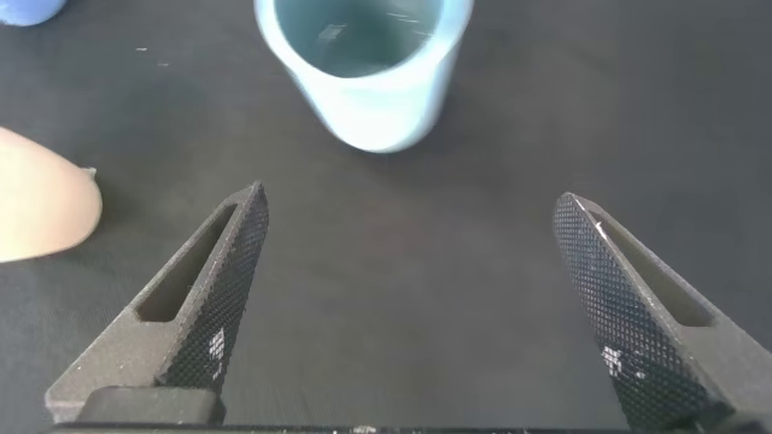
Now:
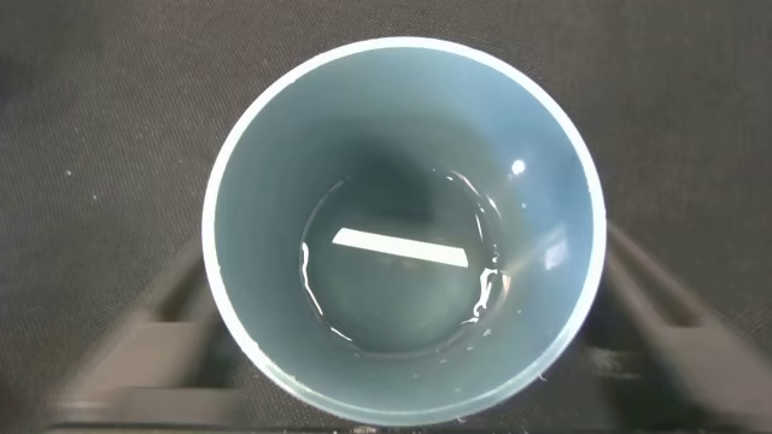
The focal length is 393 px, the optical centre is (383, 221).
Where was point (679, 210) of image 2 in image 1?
[586, 55]
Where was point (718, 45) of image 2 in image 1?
out of view
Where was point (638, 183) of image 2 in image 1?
[557, 38]
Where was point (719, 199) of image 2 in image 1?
[617, 47]
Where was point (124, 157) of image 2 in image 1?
[181, 36]
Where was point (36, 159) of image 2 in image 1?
[119, 41]
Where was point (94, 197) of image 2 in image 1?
[161, 64]
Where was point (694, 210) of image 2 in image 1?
[597, 55]
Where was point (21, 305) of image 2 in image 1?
[124, 140]
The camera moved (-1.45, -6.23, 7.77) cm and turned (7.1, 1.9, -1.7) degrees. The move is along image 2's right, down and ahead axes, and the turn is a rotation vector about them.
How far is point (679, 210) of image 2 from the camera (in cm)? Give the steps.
Same point in image 1: (586, 55)
Lens distortion: small
With the camera's turn undone = (586, 55) rotated by (-7.1, -1.9, 1.7) degrees = (566, 117)
Parallax in x = 566 − 679 = -113 px
Pixels from centre = 566 − 383 = 183 px
Depth = (focal length × move right − pixels from centre × move ahead) ÷ parallax = (393 × (-1.45) − 183 × 7.77) ÷ (-113) = (-569.85 − 1421.91) ÷ (-113) = -1991.76 ÷ (-113) = 17.6 cm
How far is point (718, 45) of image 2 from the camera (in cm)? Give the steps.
Same point in image 1: out of view, so can't triangulate
Estimated depth ≈ 19.5 cm
